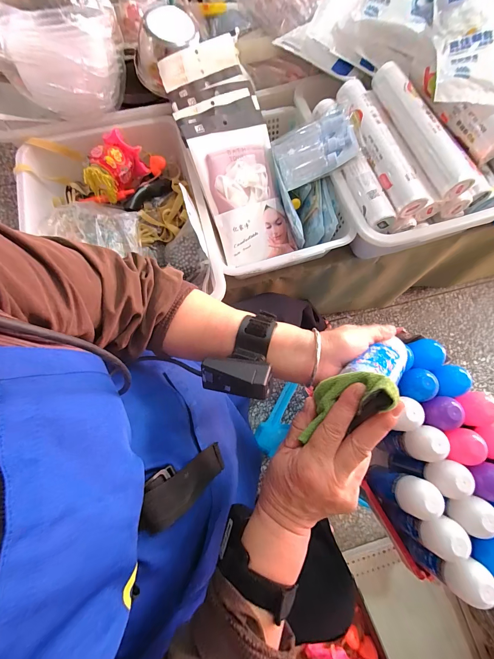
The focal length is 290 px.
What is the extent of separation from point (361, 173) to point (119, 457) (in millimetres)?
605

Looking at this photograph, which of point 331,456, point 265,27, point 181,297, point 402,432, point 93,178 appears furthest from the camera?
point 265,27

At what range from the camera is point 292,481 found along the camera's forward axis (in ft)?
0.81

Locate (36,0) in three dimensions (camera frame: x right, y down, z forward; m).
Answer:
(-0.443, -0.692, 0.609)

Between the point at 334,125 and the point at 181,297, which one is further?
the point at 334,125

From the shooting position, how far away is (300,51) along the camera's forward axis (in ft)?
1.98

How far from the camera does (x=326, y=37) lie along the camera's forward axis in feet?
1.95

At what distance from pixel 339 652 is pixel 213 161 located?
1.04 meters

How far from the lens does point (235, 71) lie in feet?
1.95

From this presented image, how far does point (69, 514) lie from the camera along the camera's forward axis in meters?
0.15

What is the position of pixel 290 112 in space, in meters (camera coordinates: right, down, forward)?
(0.101, -0.510, 0.679)

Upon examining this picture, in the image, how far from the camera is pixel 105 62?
53.8 centimetres

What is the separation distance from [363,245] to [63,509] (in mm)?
639

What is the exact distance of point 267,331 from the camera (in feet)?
0.95

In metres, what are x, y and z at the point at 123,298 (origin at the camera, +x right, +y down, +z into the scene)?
(-0.110, -0.028, 0.259)

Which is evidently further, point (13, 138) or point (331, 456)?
point (13, 138)

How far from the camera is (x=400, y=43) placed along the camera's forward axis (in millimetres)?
583

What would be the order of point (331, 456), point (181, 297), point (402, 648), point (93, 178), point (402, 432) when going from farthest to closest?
point (402, 648) > point (93, 178) > point (402, 432) > point (181, 297) > point (331, 456)

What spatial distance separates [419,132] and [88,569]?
0.75 m

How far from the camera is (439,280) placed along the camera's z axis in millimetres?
1116

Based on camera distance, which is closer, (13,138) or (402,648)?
(13,138)

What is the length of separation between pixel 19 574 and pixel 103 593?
0.209 ft
